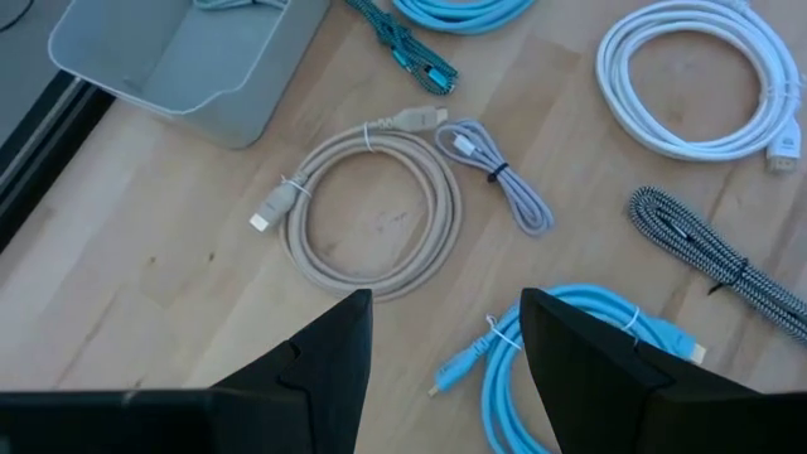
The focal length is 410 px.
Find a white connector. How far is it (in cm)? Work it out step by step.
Position in the image: (783, 150)
Edge pixels: (784, 128), (784, 172)
Apparent size = 172 - 128 = 44 px
Actual size ~ 3.3 cm
Depth = focal length * actual size / apparent size = 410 * 3.3 / 44 = 30.8 cm
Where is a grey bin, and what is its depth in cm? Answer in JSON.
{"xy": [197, 63], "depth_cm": 37.0}
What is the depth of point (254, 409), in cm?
4.4
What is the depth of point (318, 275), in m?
0.315
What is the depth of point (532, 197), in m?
0.303
